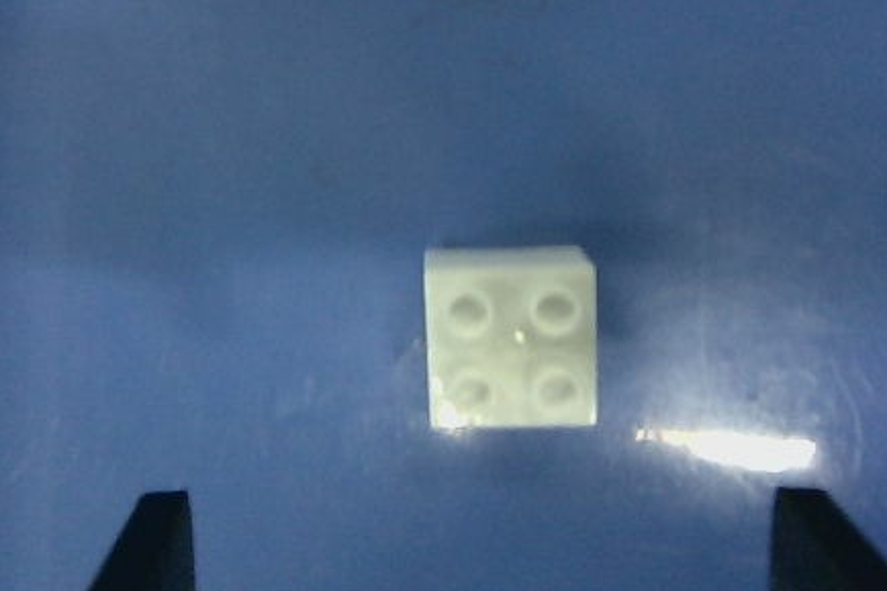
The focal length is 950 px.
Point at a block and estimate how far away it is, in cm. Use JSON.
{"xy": [509, 311], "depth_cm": 20.4}
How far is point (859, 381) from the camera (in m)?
0.23
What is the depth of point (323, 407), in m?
0.23
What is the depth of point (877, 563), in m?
0.12
